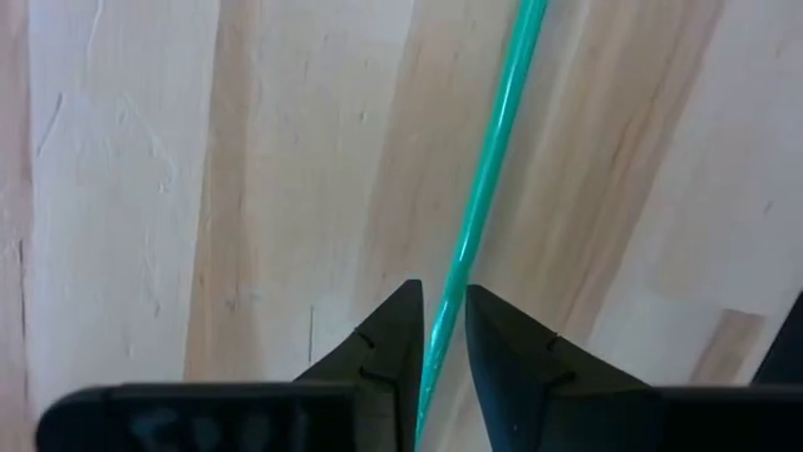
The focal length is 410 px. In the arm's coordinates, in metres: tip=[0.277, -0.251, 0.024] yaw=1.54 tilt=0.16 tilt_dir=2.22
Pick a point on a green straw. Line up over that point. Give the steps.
Green straw: pixel (483, 207)
Spot straight below the gripper: (432, 281)
Gap right in the image ≈ 0.013 m
Gap up in the image ≈ 0.022 m
Image right, in the arm's axes = (cos(yaw), sin(yaw)) = (cos(1.54), sin(1.54)) = (0.031, 1.000)
Image up, in the arm's axes = (-sin(yaw), cos(yaw)) = (-1.000, 0.031)
Move = gap right × image right + gap up × image up = 0.013 × (0.031, 1.000) + 0.022 × (-1.000, 0.031) = (-0.022, 0.014) m
Goal = tip + move = (0.277, -0.251) + (-0.022, 0.014) = (0.255, -0.237) m
Distance to move = √((-0.022)² + 0.014²) = 0.026 m
Already lined up (within 0.02 m)? 0.026 ≥ 0.02, so no
